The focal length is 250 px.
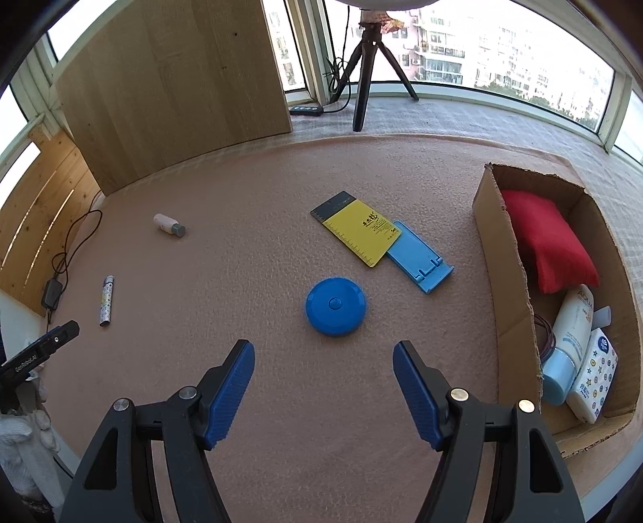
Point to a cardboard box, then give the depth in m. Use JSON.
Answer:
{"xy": [502, 258], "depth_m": 0.164}

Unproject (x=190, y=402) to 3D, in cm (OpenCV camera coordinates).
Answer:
(-4.4, 4.0, 6.6)

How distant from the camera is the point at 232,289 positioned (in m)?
0.240

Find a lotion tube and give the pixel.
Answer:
(569, 334)

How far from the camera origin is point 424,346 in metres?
0.185

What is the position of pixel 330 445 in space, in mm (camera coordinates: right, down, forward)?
(6, 128, 161)

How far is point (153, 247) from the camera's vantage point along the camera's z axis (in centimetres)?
29.9

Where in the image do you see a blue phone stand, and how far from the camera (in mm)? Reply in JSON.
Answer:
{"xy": [421, 262], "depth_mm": 215}

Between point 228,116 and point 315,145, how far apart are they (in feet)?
0.572

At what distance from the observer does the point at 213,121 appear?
34.8 cm

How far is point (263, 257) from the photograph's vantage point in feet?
0.827

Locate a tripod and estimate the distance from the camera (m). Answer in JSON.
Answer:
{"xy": [368, 68], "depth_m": 0.275}

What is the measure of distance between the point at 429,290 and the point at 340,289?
0.253 feet

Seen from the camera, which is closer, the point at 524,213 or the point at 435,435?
the point at 435,435

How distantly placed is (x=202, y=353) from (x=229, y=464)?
0.361 feet

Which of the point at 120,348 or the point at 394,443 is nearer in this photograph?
the point at 394,443

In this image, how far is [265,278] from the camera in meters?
0.240

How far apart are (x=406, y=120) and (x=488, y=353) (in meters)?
0.379

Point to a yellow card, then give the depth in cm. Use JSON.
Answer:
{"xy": [357, 226], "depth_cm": 24.6}

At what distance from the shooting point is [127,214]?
0.369m

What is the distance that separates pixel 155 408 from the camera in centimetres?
6.5

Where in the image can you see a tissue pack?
(595, 372)
